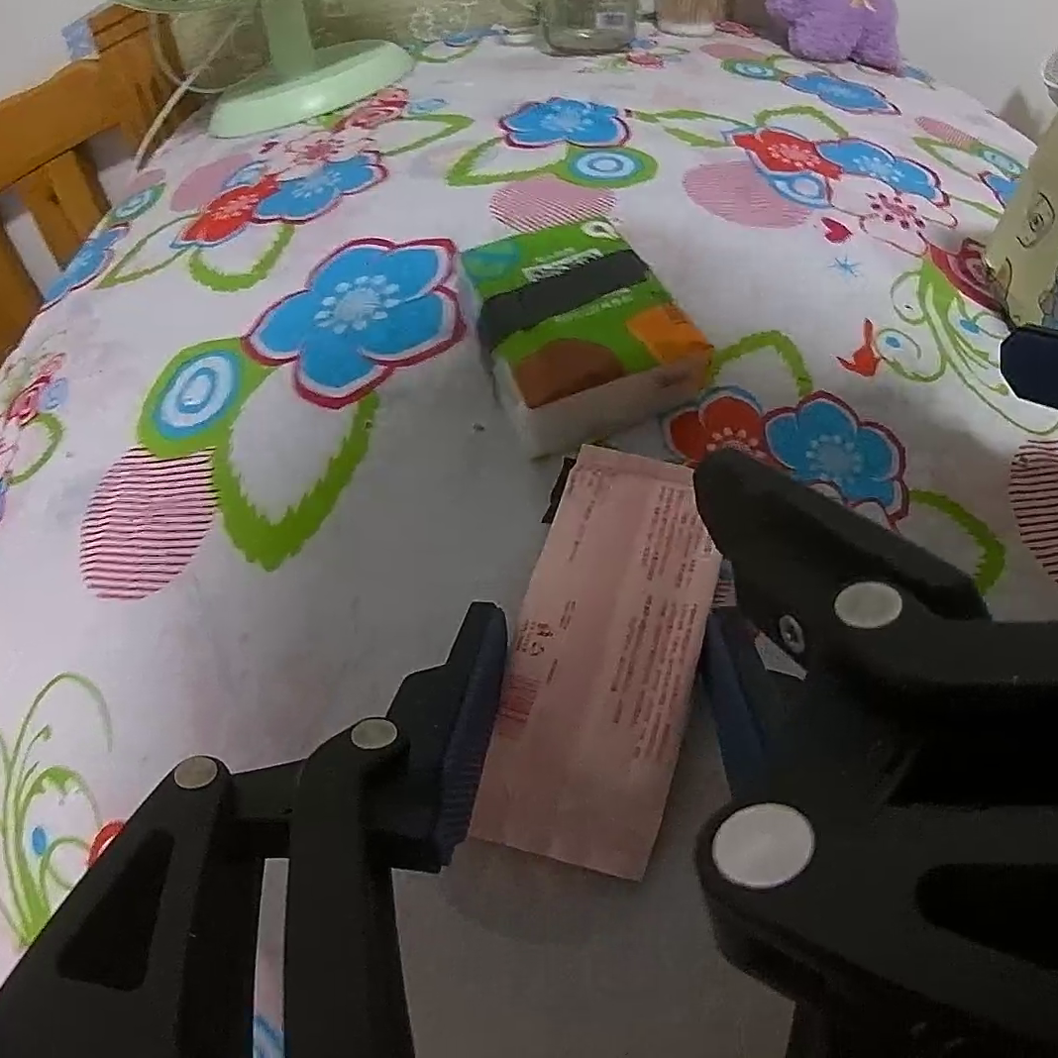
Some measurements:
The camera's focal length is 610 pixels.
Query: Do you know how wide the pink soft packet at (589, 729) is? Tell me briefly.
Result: About 4 centimetres.
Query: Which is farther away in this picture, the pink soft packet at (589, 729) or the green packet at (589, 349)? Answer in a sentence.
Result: My answer is the green packet.
